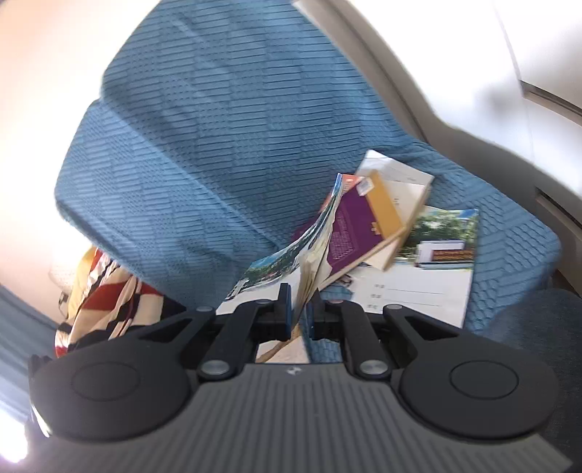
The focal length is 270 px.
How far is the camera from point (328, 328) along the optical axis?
0.09 meters

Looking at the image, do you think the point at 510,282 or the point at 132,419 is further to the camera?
the point at 510,282

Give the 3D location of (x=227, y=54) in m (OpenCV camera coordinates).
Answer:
(-0.109, -0.284, 0.348)

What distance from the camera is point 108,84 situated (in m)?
0.33

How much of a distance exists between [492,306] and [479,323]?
0.03m

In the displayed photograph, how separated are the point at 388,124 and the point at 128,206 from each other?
534 mm

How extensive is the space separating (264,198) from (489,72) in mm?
423

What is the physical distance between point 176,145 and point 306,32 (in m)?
0.28

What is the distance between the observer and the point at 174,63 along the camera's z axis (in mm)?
340

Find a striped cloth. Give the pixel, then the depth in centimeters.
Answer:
(106, 291), 65.1 centimeters

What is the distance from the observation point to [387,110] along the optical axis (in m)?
0.42

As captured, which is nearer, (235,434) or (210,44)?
(235,434)

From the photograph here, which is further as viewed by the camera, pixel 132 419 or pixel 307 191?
pixel 307 191

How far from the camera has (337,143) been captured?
448mm

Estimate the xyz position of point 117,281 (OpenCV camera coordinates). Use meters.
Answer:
(-0.531, 0.135, 0.669)

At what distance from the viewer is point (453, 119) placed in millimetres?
435

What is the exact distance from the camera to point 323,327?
0.305 feet

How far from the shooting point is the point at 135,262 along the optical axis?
56.3 centimetres
